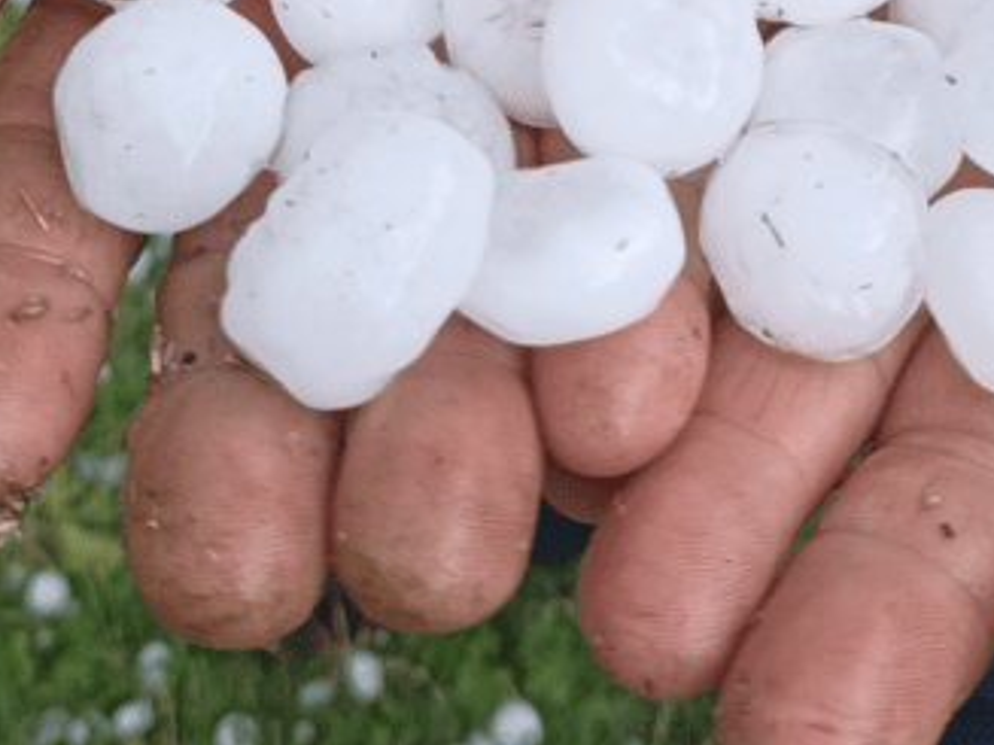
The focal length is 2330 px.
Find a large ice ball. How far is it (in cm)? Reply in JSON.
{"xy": [360, 256], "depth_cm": 29.4}
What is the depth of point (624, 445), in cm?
30.0
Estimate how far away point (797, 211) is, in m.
0.30
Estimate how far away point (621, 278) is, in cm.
29.5
